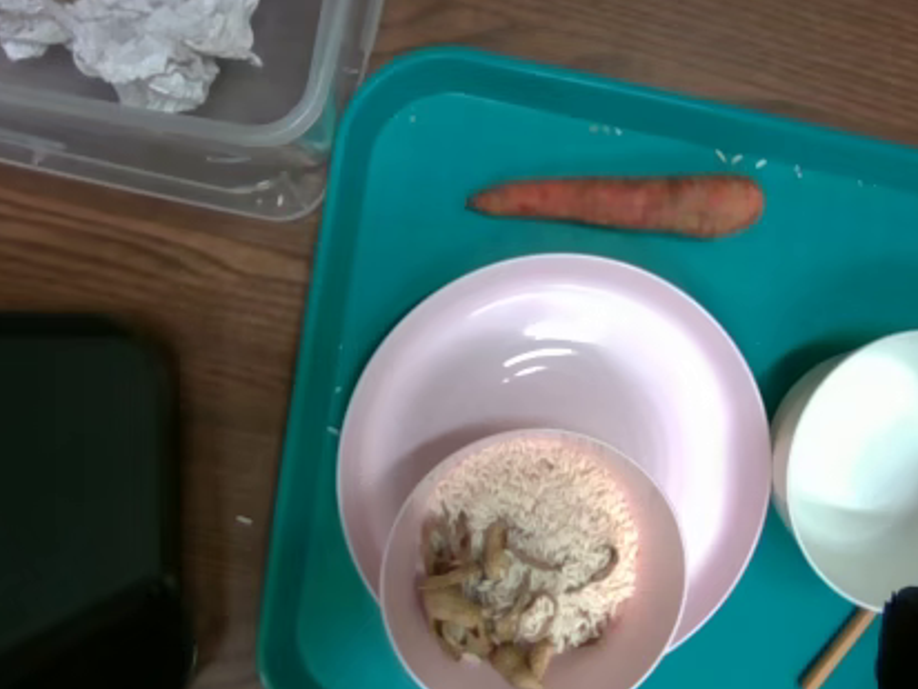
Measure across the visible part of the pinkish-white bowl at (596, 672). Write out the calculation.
Real size ≈ 12.2 cm
Opposite edges: (381, 580), (683, 580)
Size in the image = 683 - 381 = 302 px
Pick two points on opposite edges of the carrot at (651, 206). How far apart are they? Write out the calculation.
Real size ≈ 12.3 cm
Opposite edges: (470, 206), (761, 206)
Size in the image = 761 - 470 = 291 px
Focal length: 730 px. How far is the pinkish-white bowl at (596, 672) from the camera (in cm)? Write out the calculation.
Distance from the camera = focal length · real size / size in the image = 730 · 12.2 / 302 = 29.5 cm
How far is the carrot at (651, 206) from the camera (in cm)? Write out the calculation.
Distance from the camera = focal length · real size / size in the image = 730 · 12.3 / 291 = 30.9 cm
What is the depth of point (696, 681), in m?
0.34
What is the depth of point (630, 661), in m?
0.30
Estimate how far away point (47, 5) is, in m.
0.24
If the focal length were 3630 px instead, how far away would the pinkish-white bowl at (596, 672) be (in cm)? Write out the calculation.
Distance from the camera = focal length · real size / size in the image = 3630 · 12.2 / 302 = 146.6 cm
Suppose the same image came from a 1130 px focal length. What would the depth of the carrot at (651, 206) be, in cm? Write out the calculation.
Distance from the camera = focal length · real size / size in the image = 1130 · 12.3 / 291 = 47.8 cm
